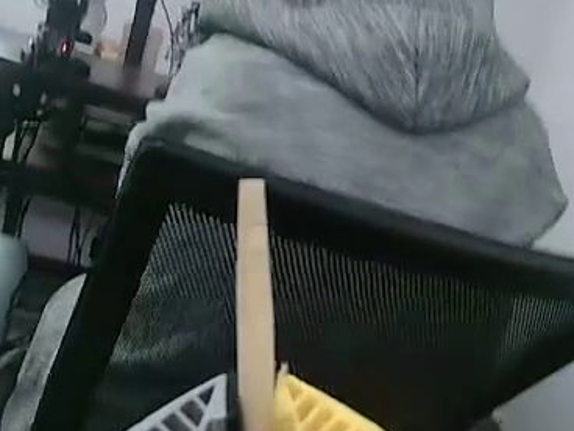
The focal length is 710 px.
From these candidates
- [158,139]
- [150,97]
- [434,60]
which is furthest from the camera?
[150,97]

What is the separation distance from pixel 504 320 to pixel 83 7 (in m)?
0.794

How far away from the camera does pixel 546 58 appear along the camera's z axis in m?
1.429

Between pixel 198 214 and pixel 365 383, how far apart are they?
21.3 cm

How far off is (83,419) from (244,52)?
1.145 ft

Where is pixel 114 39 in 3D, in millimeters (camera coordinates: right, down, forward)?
(-338, -343, 1420)

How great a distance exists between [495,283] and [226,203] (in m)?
0.180

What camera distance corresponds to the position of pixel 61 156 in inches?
44.01

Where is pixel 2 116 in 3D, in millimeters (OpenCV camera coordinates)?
(-429, -148, 1082)

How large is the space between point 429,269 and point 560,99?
3.405 ft

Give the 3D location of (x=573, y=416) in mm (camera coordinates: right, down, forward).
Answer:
(452, 317, 1108)

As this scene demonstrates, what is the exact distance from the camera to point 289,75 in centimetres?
63.8

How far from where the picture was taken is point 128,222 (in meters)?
0.439

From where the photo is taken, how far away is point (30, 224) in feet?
4.384

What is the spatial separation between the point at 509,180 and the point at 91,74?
70.5 centimetres

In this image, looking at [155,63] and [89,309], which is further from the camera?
[155,63]

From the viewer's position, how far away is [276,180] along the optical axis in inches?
15.69

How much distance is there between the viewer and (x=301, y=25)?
2.120 feet

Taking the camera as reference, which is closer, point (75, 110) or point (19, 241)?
point (19, 241)

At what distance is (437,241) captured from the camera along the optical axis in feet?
1.378

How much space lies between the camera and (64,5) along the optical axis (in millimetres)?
1031

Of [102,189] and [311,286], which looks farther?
[102,189]

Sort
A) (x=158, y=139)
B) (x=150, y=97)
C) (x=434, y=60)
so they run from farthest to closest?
(x=150, y=97)
(x=434, y=60)
(x=158, y=139)
